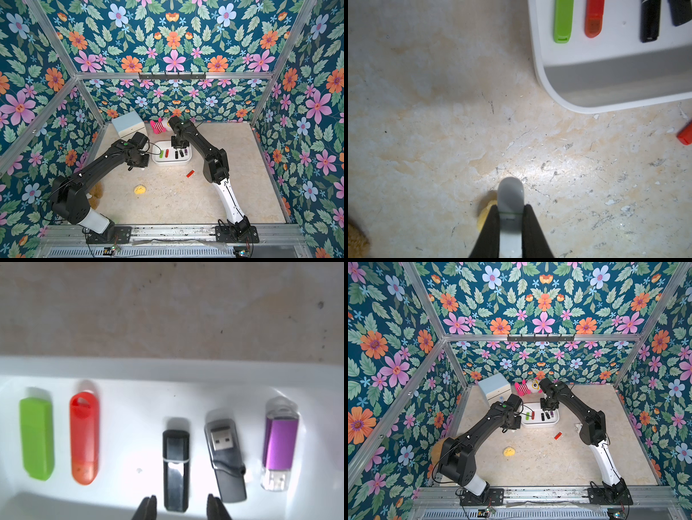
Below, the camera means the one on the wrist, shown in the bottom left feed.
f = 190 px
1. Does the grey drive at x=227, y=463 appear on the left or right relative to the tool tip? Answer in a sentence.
To center on the grey drive at x=227, y=463, the arm must translate right.
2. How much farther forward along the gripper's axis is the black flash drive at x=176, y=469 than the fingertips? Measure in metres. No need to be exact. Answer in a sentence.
Depth-wise, along the approach, the black flash drive at x=176, y=469 lies in front of the fingers by 0.03 metres.
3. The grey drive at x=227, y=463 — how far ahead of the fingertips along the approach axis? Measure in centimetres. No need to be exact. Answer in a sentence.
Along the gripper's pointing direction, the grey drive at x=227, y=463 lies ahead of the fingertips by 3 centimetres.
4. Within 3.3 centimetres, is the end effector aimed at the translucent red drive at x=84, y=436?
No.
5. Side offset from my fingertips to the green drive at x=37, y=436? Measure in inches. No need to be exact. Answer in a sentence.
The left/right displacement of the green drive at x=37, y=436 relative to the tool tip is 4 inches left.
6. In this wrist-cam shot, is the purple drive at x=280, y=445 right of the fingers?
Yes.
